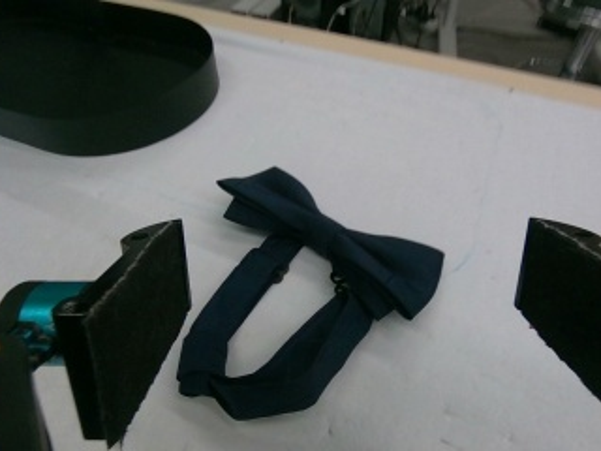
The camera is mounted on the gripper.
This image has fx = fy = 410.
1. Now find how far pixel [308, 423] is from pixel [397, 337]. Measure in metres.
0.054 m
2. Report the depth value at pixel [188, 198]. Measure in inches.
9.5 in, roughly.
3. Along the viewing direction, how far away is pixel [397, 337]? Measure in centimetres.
The depth is 18.2 cm.
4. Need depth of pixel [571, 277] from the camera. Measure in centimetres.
Maybe 7.9 cm.
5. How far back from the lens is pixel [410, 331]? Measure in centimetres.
Roughly 18.4 cm from the viewpoint.
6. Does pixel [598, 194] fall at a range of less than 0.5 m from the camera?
Yes
